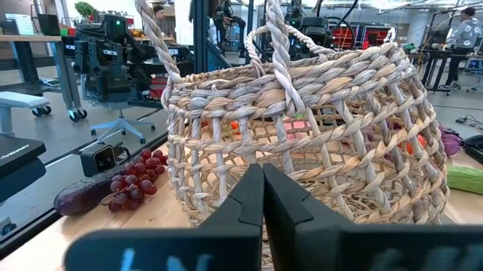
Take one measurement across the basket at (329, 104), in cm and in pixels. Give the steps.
True size: about 23.9 cm
Edge pixels: (168, 112), (433, 111)
Size in pixels = sqrt((433 - 168)^2 + (112 - 111)^2) = 265 px
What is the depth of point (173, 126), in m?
0.230
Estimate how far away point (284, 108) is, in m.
0.168
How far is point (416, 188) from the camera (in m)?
0.185
